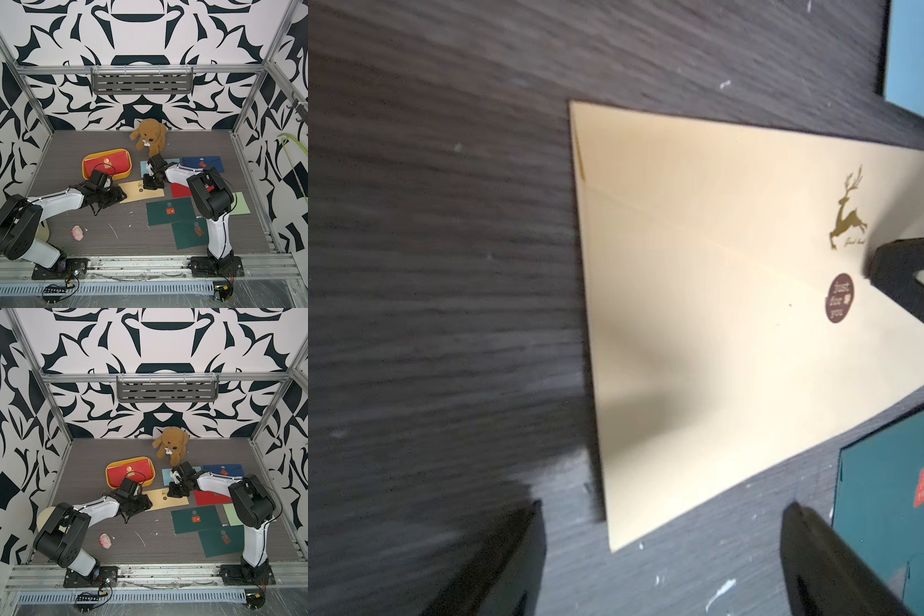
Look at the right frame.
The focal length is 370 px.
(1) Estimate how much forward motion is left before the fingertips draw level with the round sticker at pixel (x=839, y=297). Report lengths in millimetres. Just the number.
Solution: 73
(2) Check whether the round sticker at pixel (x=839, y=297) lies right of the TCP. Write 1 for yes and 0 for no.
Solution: 1
